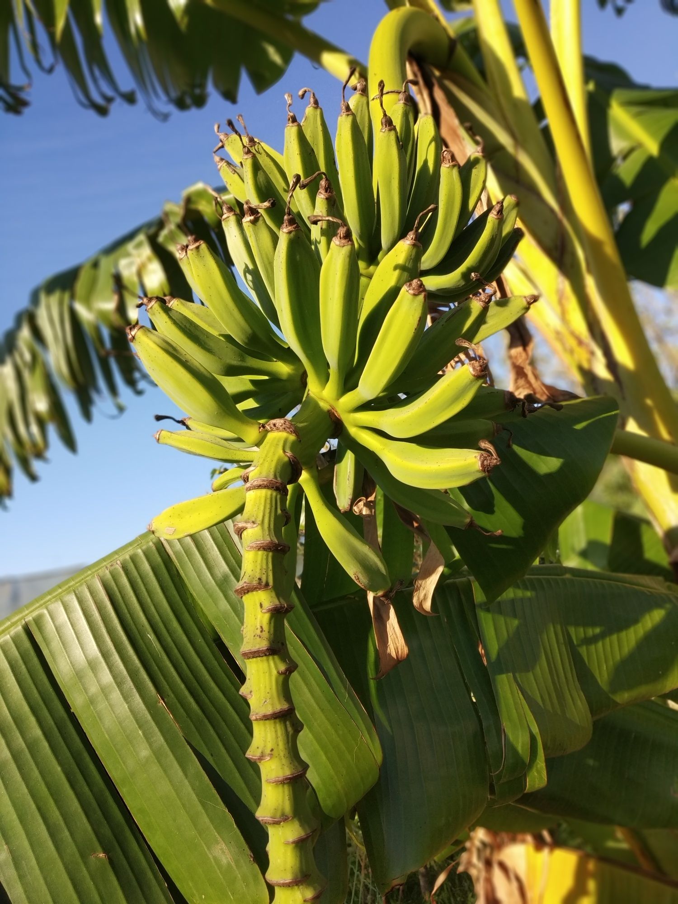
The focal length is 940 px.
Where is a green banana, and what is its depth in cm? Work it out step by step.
Pixel: (299, 297)
Endpoints: (292, 180), (315, 389)
Span in the image = sqrt((315 - 292)**2 + (389 - 180)**2) = 210 px
Real span ~ 14.0 cm
Depth = focal length * real span / span in the image = 940 * 14.0 / 210 = 62.7 cm
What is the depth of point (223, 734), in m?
0.66
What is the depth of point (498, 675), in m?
0.73
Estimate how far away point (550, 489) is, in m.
0.74
